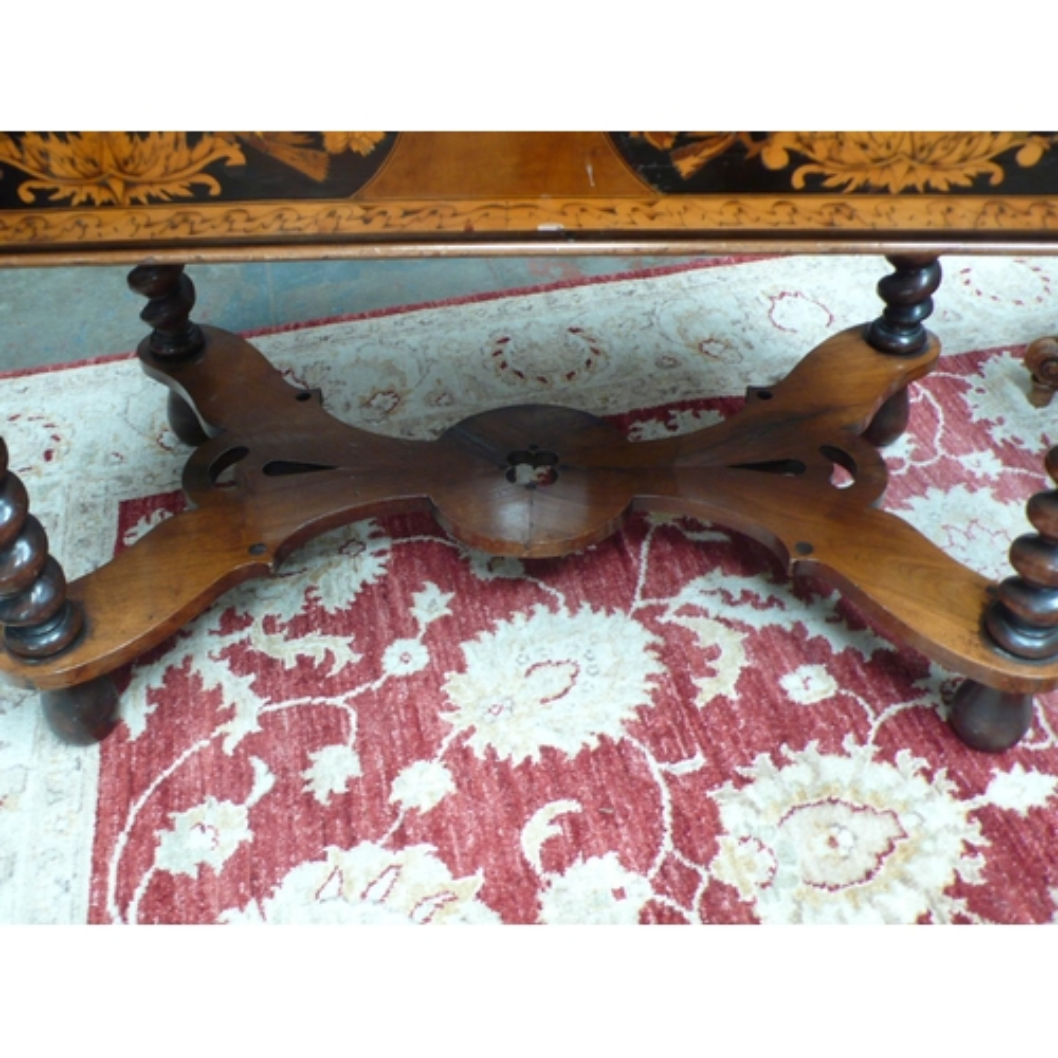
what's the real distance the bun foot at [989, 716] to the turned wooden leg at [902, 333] 498 millimetres
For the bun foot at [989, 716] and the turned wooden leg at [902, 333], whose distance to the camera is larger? the turned wooden leg
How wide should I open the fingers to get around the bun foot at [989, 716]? 78 millimetres
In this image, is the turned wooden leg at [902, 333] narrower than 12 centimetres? yes
